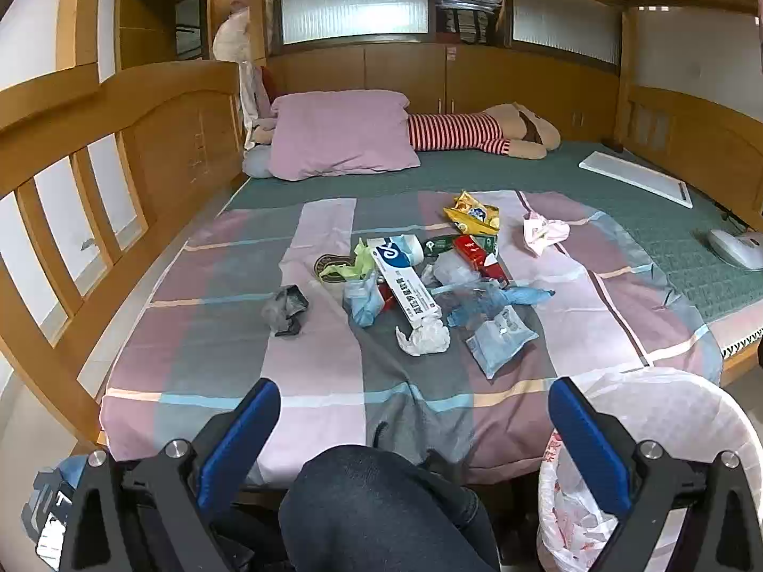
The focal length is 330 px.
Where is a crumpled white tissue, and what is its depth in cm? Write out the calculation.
Location: (424, 338)
Edges: (397, 340), (449, 332)
Apparent size = sqrt((449 - 397)^2 + (340 - 332)^2) = 53 px
True size: about 6.5 cm
Distance = focal length * true size / apparent size = 330 * 6.5 / 53 = 40.5 cm
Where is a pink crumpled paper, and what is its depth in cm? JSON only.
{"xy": [544, 232], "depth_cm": 57.2}
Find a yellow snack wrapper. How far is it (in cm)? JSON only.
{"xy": [472, 213], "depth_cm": 63.8}
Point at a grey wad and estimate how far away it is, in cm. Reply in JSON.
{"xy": [285, 309], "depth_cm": 42.2}
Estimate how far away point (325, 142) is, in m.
0.959
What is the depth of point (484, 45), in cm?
128.5
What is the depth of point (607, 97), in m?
1.415
